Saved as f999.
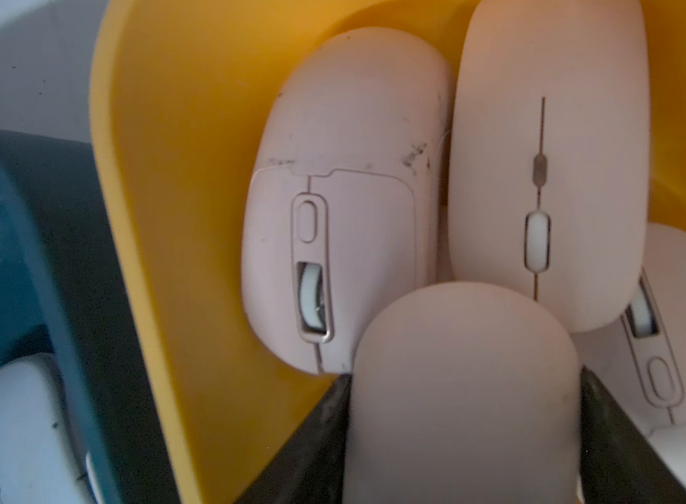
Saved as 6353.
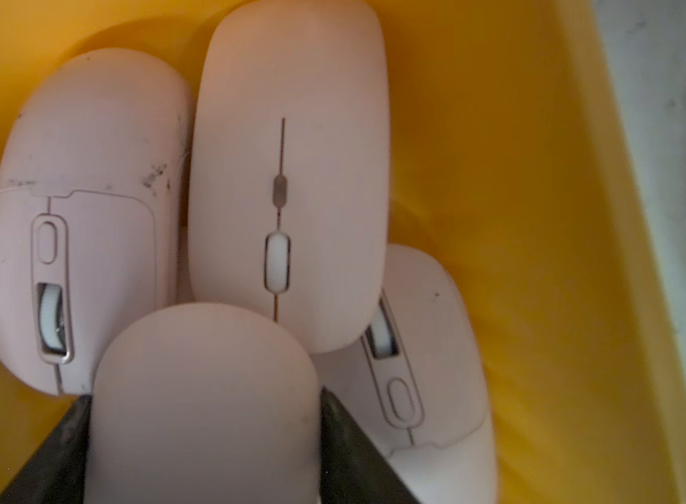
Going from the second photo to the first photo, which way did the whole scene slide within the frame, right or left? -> Right.
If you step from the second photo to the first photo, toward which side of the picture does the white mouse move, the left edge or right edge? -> Right edge.
